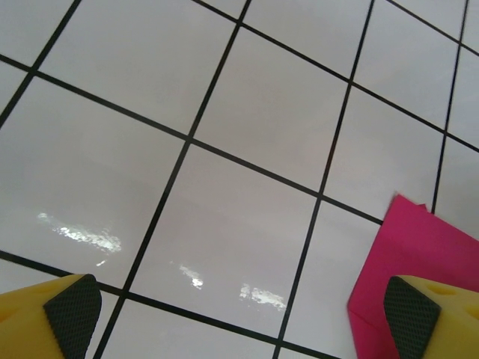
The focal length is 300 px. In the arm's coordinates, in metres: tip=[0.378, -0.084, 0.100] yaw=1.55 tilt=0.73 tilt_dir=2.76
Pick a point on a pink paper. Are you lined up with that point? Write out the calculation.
Pink paper: pixel (415, 243)
Spot straight below the gripper: (195, 268)
Offset right in the image ~ 0.167 m
Offset up in the image ~ 0.015 m
Image right, in the arm's axes = (cos(yaw), sin(yaw)) = (cos(1.55), sin(1.55)) = (0.021, 1.000)
Image up, in the arm's axes = (-sin(yaw), cos(yaw)) = (-1.000, 0.021)
Move = offset right * image right + offset up * image up = 0.167 * (0.021, 1.000) + 0.015 * (-1.000, 0.021) = (-0.011, 0.167) m
Target = tip + move = (0.378, -0.084) + (-0.011, 0.167) = (0.367, 0.083) m
Length of the move = sqrt((-0.011)**2 + 0.167**2) = 0.167 m
Lined up (within 0.02 m)? 0.167 >= 0.02, so no
